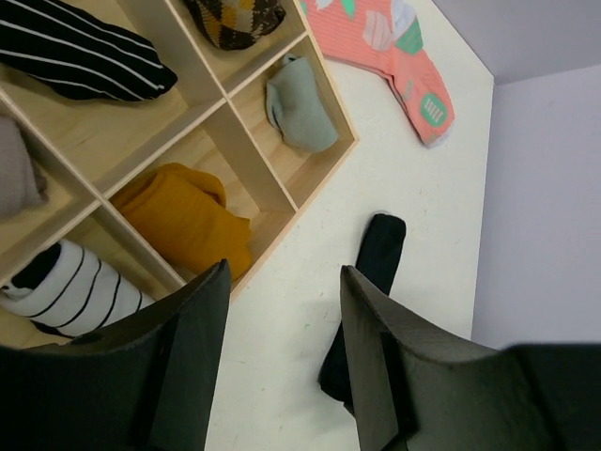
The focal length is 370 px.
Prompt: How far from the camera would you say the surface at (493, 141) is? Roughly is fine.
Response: 0.81 metres

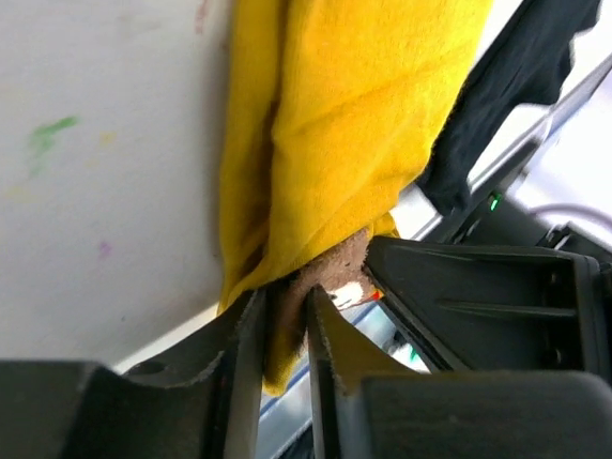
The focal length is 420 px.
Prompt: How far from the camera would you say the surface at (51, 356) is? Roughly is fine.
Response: 0.10 metres

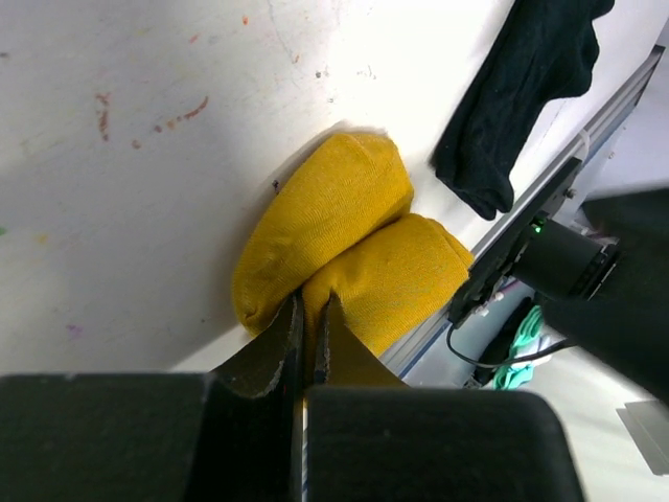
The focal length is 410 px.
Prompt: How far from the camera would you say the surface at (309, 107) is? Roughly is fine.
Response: 0.11 metres

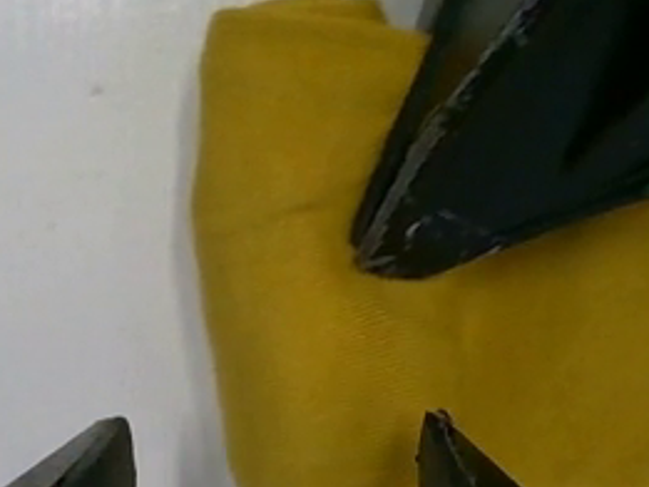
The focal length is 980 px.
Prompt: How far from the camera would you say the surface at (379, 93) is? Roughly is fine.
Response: 0.16 metres

